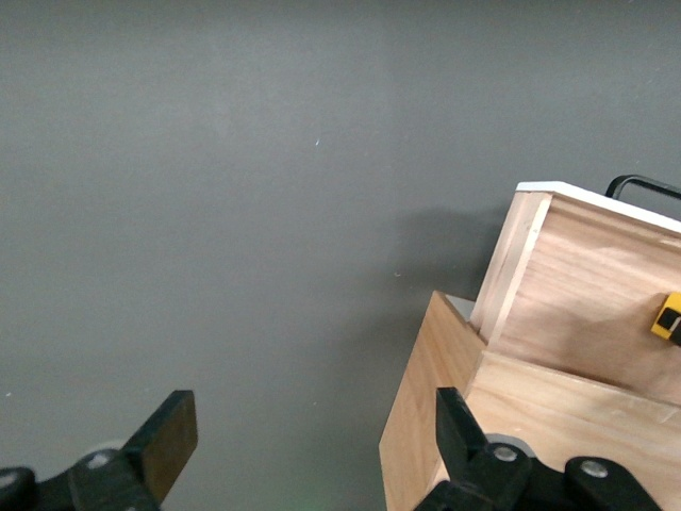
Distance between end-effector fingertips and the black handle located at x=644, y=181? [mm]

Approx. 407 mm

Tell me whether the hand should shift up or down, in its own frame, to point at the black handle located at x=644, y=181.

Up

